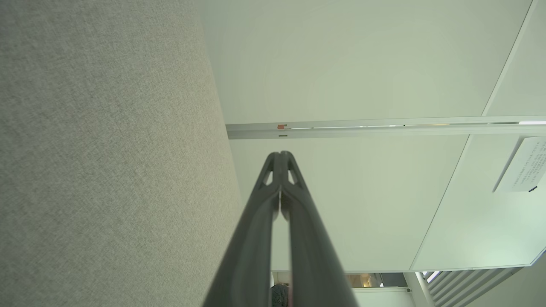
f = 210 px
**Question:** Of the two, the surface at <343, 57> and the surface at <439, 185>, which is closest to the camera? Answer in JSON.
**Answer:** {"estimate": "surface at <343, 57>"}

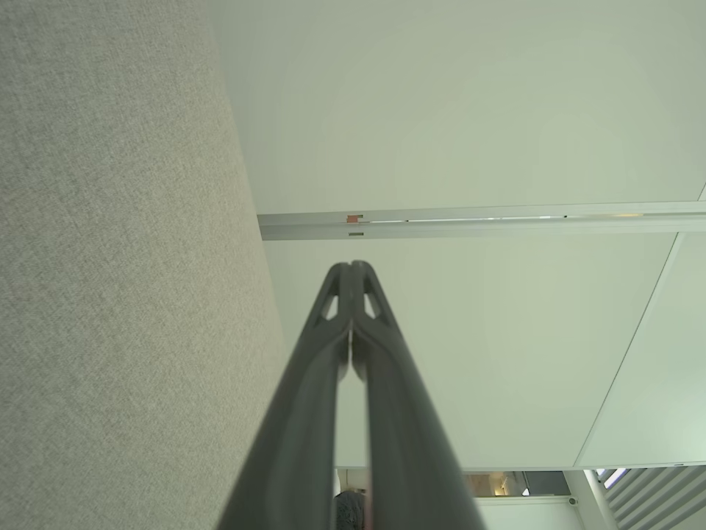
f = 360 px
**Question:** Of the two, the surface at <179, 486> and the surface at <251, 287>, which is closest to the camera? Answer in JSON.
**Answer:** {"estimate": "surface at <179, 486>"}

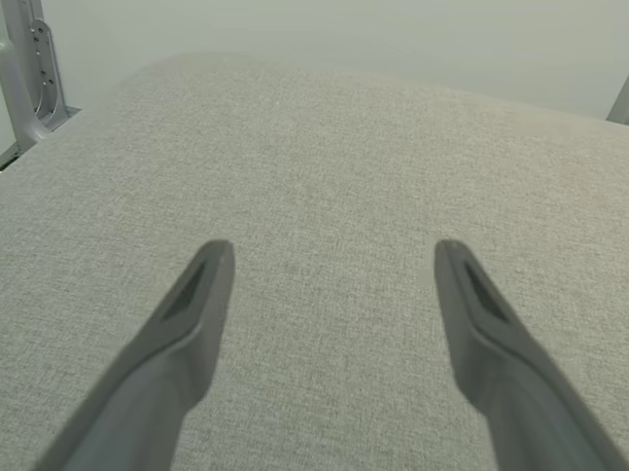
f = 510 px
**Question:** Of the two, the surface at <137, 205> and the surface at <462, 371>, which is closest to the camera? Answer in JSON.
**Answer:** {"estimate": "surface at <462, 371>"}

